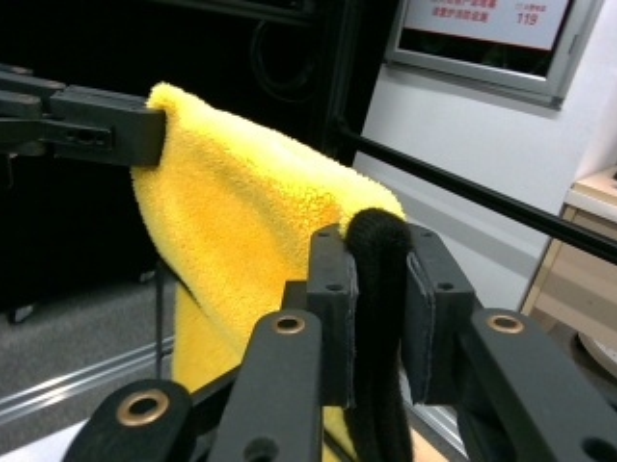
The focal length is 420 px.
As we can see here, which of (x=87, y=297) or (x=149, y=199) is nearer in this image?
(x=149, y=199)

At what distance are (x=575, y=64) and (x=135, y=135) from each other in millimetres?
1199

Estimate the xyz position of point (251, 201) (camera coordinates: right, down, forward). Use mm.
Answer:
(-19, -10, 145)

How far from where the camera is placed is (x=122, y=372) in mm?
1332

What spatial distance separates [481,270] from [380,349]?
4.567ft

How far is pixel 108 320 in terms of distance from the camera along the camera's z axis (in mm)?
1519

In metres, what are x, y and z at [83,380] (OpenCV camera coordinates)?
(-0.667, 0.445, 1.284)

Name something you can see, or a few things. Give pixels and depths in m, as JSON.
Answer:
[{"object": "towel", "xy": [245, 222], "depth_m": 0.154}]

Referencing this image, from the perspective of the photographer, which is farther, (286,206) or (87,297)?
(87,297)

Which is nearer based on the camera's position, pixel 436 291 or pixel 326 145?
pixel 436 291

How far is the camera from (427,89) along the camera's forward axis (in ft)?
4.481

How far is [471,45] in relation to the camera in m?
1.217

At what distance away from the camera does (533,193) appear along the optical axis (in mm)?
1171

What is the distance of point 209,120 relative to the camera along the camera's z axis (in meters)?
0.165

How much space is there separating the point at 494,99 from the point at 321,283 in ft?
4.311

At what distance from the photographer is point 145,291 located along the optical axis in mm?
1691

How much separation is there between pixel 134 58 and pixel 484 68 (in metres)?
0.976

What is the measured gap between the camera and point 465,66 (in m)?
1.234
